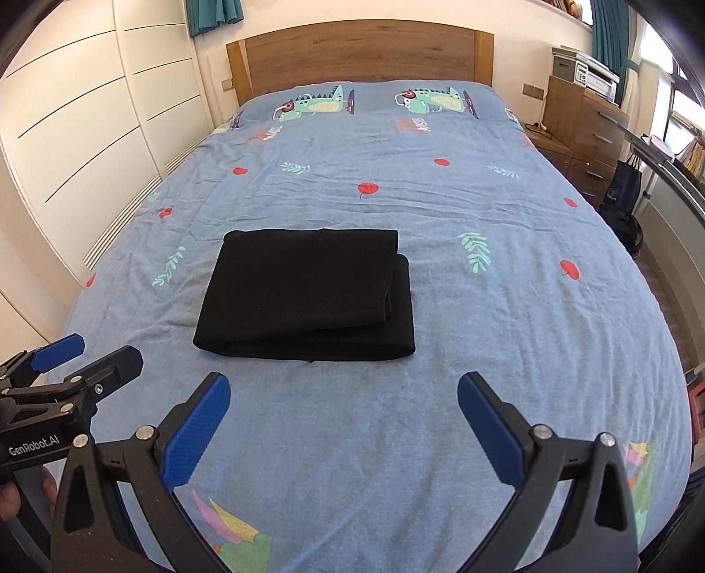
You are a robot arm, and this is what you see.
Measured from the camera, the spot at pixel (268, 106) is 1084 mm away.
The distance between the lens and the spot at pixel (401, 142) is 711 mm.
Measured point to point, the spot at pixel (401, 142) and the spot at pixel (173, 399) are 833 mm apart.
The depth of the spot at pixel (166, 152) exceeds that of the spot at pixel (278, 471) by 889 mm.
The distance from the camera to the spot at pixel (167, 124) exceeds that to the spot at pixel (345, 511) by 860 mm.
The camera is separated from the spot at pixel (173, 399) by 288 mm.
